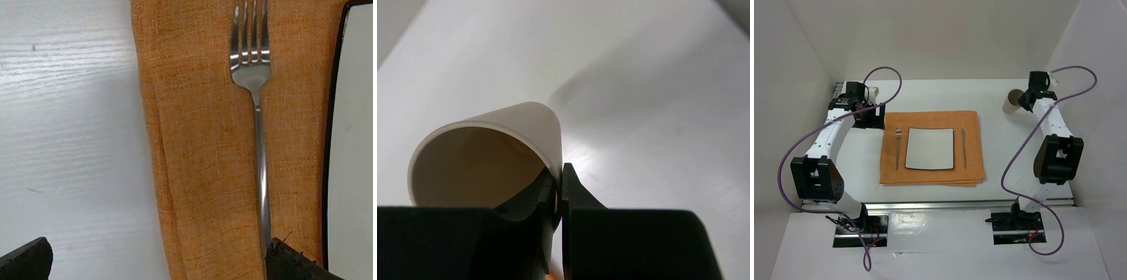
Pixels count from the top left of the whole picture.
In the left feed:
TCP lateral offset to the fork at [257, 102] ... Right: 2.4 in
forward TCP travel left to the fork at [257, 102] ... 5.4 in
